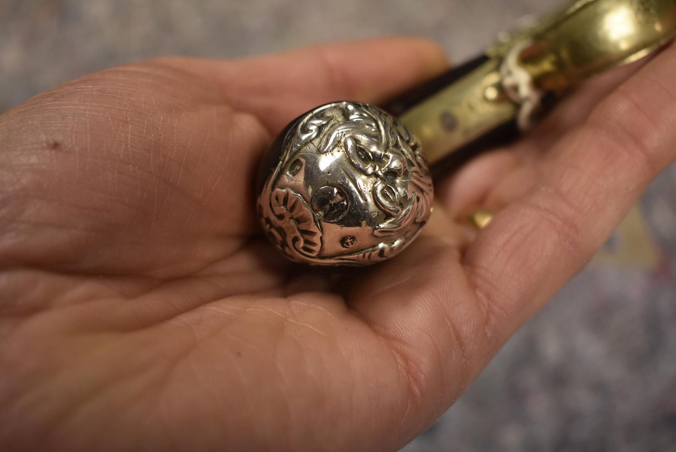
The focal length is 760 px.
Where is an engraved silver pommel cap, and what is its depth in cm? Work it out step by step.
Pixel: (344, 186)
Opposite edges: (257, 212), (426, 163)
Span in the image = √((426 - 257)² + (212 - 163)²) = 176 px
Real span ≈ 3.3 cm
Distance = focal length × real span / span in the image = 760 × 3.3 / 176 = 14.2 cm
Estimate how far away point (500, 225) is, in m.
0.15
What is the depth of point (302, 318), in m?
0.14
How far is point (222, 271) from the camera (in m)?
0.15
